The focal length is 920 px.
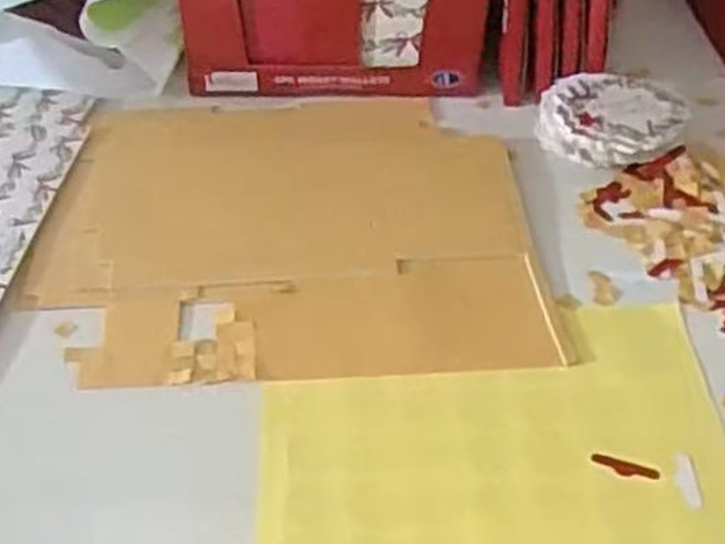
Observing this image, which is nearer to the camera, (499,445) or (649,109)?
(499,445)

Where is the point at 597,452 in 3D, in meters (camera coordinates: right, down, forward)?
(0.108, 0.084, 0.438)

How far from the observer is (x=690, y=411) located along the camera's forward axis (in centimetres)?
45.7

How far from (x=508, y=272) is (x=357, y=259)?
0.273 ft

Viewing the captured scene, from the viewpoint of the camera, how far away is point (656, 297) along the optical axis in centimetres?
51.2

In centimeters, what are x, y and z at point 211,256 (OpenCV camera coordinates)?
(-8.8, -0.9, 52.7)

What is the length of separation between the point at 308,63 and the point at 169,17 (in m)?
0.10

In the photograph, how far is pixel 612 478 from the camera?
1.403ft

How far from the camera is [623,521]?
412 mm

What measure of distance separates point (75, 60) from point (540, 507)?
432 millimetres

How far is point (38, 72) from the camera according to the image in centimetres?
62.8

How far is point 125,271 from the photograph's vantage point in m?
0.51

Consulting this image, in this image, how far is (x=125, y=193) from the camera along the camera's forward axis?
0.56 meters

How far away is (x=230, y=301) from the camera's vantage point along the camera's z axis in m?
0.50

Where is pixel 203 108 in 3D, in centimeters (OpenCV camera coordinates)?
(-11.2, -11.5, 64.1)

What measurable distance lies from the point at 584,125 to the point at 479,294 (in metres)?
0.13

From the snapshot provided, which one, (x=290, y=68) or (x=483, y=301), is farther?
(x=290, y=68)

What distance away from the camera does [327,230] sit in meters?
0.54

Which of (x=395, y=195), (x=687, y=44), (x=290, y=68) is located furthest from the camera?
(x=687, y=44)

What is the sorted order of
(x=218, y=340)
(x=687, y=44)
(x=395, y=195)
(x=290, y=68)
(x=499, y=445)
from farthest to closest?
(x=687, y=44) > (x=290, y=68) > (x=395, y=195) > (x=218, y=340) > (x=499, y=445)

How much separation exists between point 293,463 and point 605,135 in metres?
0.28

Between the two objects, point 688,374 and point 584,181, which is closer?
point 688,374

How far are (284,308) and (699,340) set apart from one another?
214 mm
